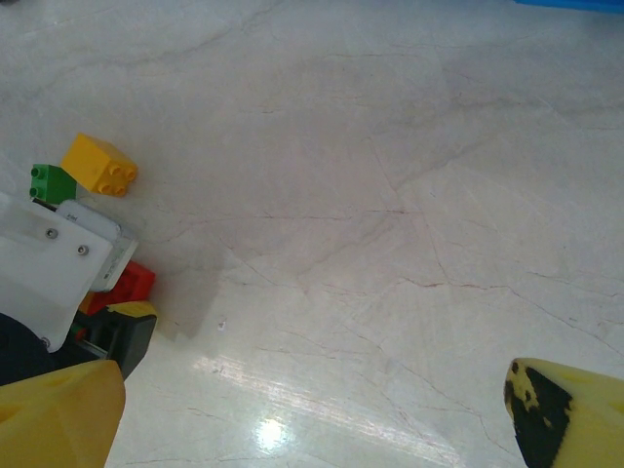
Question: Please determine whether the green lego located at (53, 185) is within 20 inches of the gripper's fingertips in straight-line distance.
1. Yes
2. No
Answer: 1

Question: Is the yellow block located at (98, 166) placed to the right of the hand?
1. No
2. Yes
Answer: 1

